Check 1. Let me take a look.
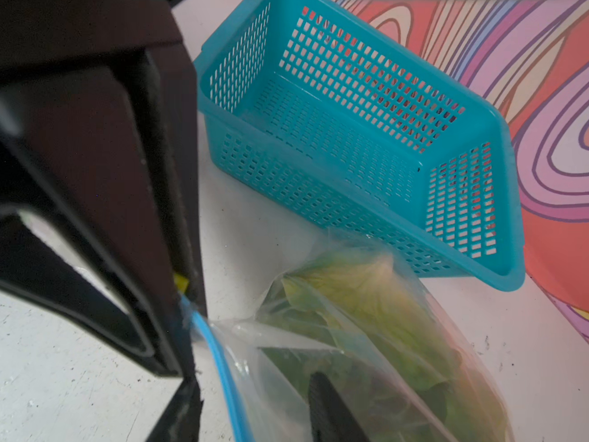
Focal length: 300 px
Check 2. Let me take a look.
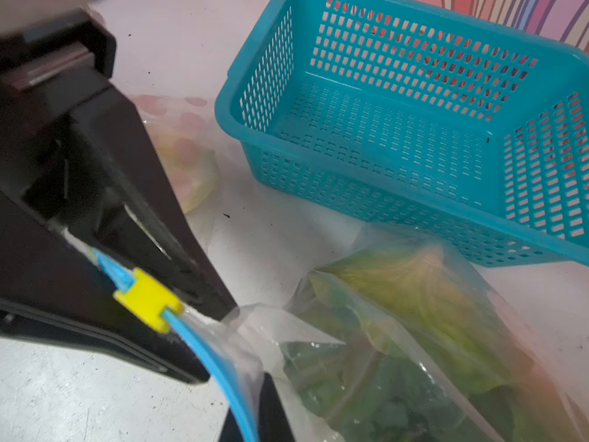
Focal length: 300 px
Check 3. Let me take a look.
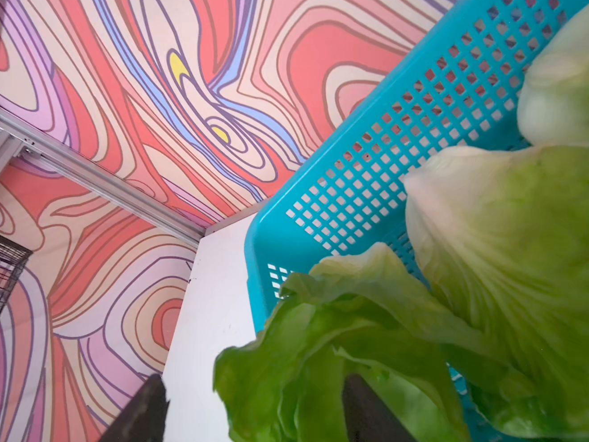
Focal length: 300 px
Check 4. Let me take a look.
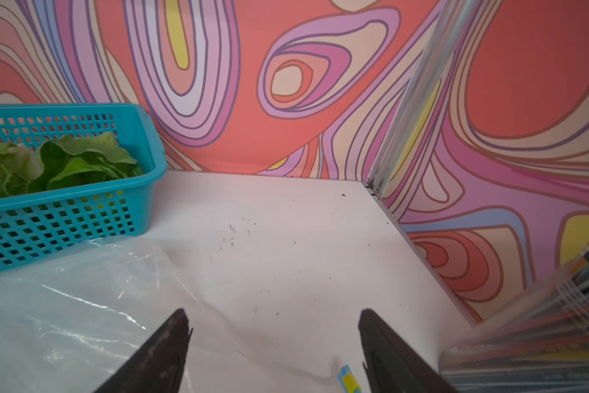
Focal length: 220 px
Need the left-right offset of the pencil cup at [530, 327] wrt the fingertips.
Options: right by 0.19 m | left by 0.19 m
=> right by 0.19 m
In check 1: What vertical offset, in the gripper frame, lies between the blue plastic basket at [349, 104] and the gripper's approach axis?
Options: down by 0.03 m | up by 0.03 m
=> up by 0.03 m
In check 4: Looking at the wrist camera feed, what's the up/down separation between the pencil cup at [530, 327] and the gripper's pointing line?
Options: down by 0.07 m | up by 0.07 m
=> down by 0.07 m
